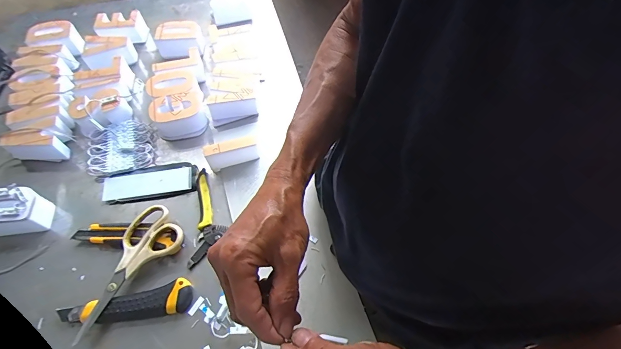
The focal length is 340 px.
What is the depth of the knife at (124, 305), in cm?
44.3
